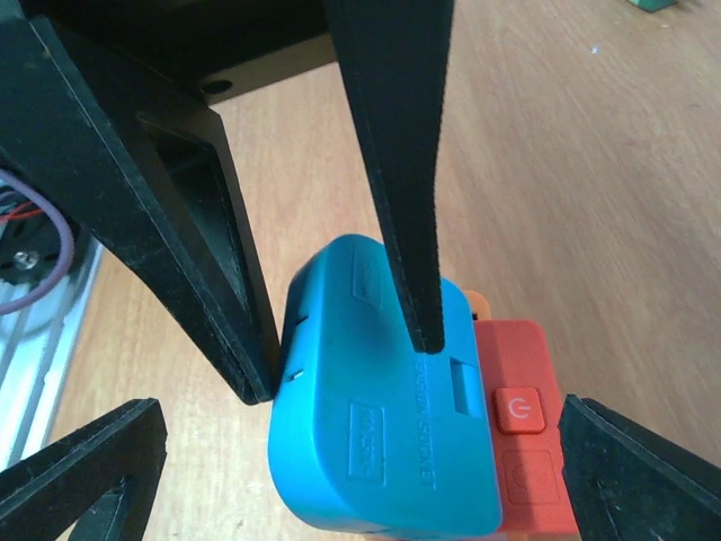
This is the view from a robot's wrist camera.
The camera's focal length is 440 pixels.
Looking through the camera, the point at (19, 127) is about 6.3 centimetres away.
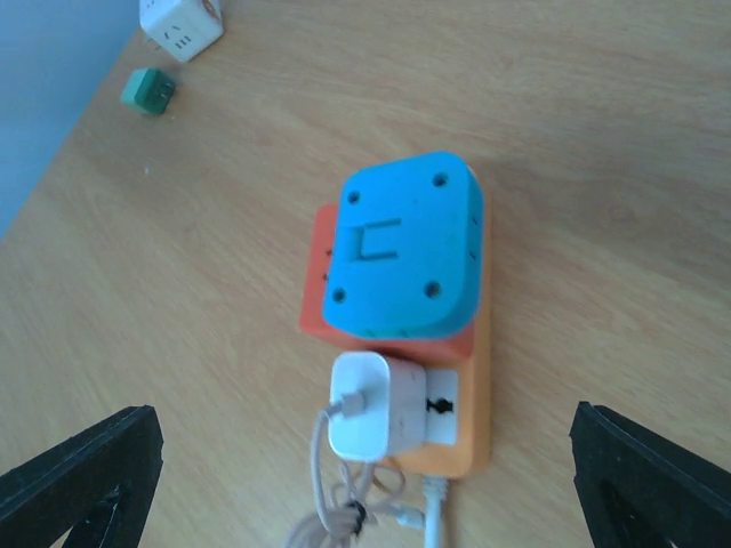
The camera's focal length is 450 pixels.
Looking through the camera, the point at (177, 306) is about 36.3 centimetres away.
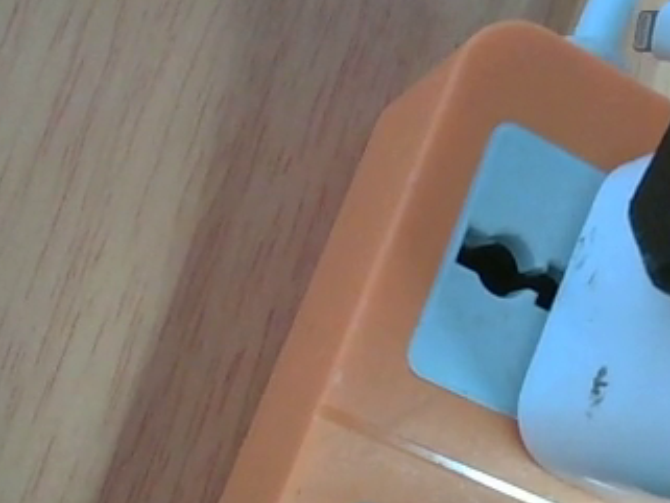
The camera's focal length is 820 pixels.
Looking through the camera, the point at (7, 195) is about 11.4 centimetres away.
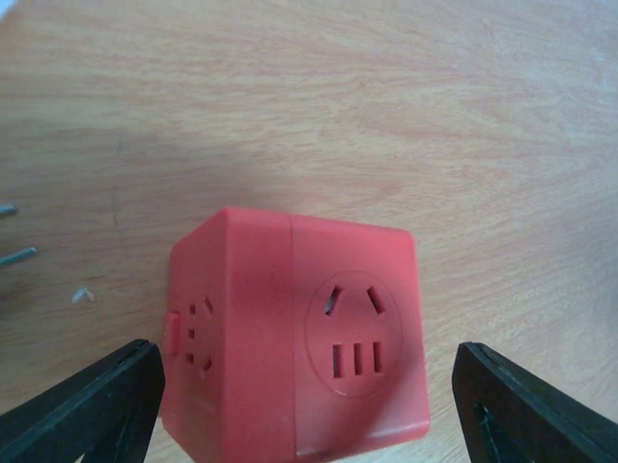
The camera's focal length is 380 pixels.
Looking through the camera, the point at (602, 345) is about 28.3 centimetres away.
